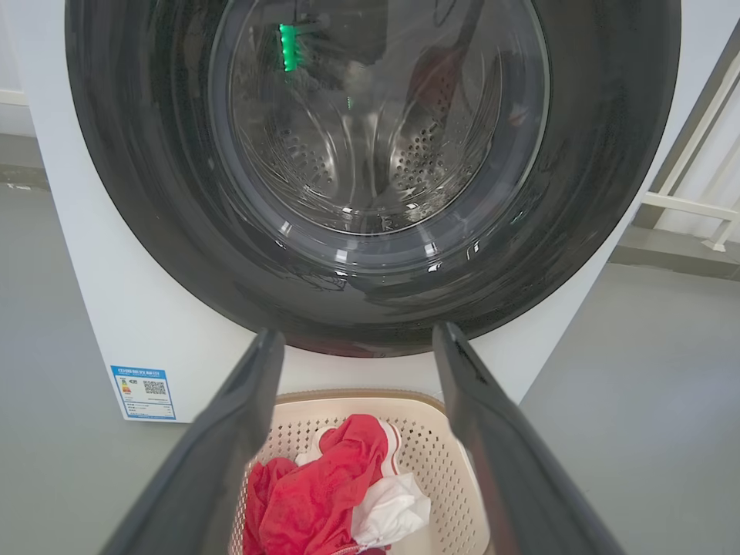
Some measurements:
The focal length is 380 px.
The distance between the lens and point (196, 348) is 441 mm.
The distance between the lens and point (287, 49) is 296 mm.
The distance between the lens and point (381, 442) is 410 mm.
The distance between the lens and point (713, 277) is 1264 mm.
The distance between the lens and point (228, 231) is 343 mm.
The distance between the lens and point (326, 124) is 338 mm.
